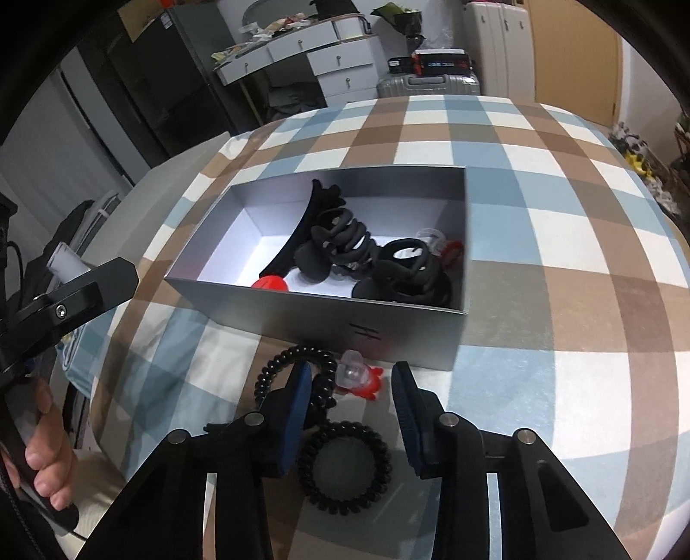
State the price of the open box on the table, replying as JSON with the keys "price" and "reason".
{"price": null, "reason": "The price can't be told from the photo."}

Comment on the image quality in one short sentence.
The view is wide-angle with curved distortion and dark corners, but the table is clearly lit.

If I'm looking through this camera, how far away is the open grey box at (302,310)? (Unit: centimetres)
11.8 cm

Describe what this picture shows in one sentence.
A black two-jawed gripper reaches toward black coiled hair ties and a small red-and-clear item in front of an open grey box of black accessories, on a table with a blue, brown and white checked cloth.

